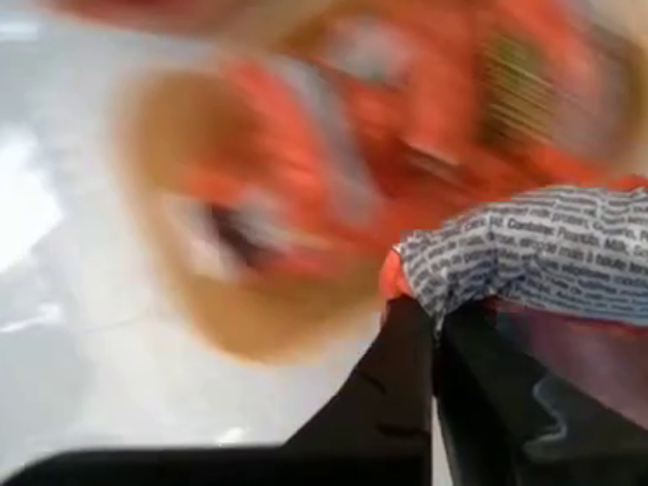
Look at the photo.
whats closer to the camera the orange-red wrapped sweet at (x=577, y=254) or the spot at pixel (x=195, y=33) the orange-red wrapped sweet at (x=577, y=254)
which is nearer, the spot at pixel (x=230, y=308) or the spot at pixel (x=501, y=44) the spot at pixel (x=501, y=44)
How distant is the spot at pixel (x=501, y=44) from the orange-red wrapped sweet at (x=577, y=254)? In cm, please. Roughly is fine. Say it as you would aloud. eight centimetres
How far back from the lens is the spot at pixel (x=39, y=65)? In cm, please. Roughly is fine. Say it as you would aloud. twenty-seven centimetres
